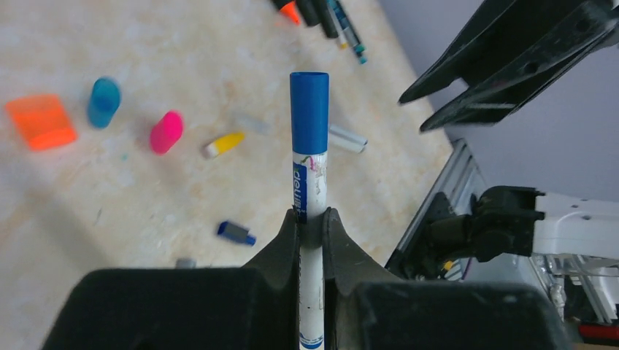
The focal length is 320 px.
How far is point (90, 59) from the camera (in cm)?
23.7
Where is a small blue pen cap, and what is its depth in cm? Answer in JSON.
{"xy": [308, 82], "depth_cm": 11.6}
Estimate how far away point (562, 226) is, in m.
0.356
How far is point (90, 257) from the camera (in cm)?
20.6
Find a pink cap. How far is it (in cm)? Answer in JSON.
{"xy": [166, 133], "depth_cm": 23.1}
